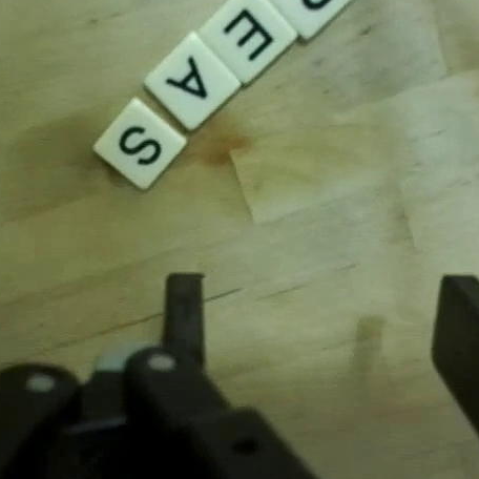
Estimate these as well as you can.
> To pick up the tile near (139, 145), how wide is it across? Answer in millimetres.
19mm
> Compute the depth of the tile near (139, 145) in camera coordinates. Answer in millimetres.
210mm
